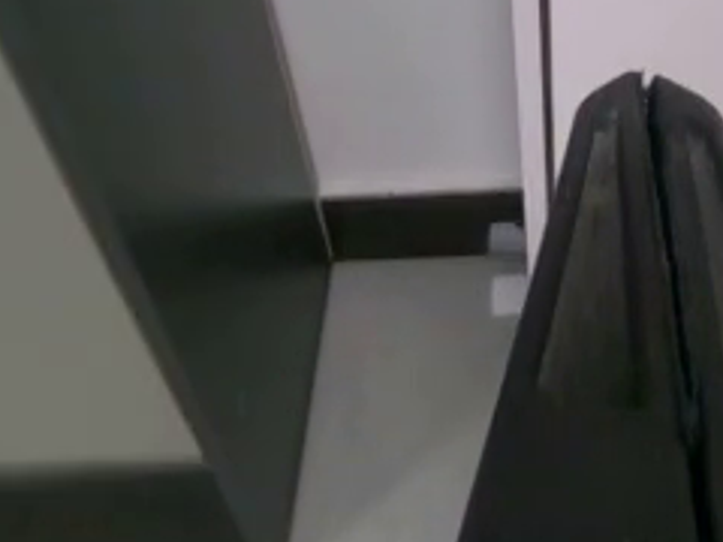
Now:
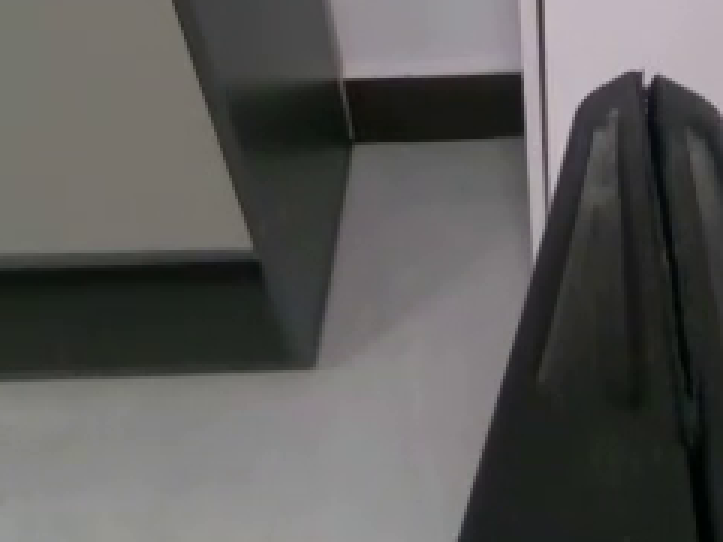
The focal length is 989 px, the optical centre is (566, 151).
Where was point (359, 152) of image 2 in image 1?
[340, 273]
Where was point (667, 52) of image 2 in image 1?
hidden
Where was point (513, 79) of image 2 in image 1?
[513, 193]
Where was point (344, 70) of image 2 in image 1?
[320, 187]
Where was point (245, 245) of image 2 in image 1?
[196, 453]
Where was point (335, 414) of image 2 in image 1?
out of view
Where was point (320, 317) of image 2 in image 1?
[293, 496]
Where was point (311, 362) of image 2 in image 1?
out of view
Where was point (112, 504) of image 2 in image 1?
out of view
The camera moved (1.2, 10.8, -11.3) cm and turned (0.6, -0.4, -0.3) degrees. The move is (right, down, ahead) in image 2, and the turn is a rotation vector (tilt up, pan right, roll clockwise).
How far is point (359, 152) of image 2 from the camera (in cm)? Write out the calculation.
In image 1: (340, 273)
Lens distortion: small
With the camera's turn undone = (340, 273) rotated by (-0.6, 0.4, 0.3) degrees = (346, 282)
Parallax in y = 282 - 152 = 130 px
Pixels from centre = 282 - 151 = 131 px
Depth = (focal length · move down - pixels from centre · move ahead) / parallax = (989 · 10.8 - 131 · (-11.3)) / 130 = (10681.2 - (-1480.3)) / 130 = 12161.5 / 130 = 93.5 cm
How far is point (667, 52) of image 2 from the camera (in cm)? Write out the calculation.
In image 1: hidden, so can't triangulate
Depth ≈ 55.5 cm
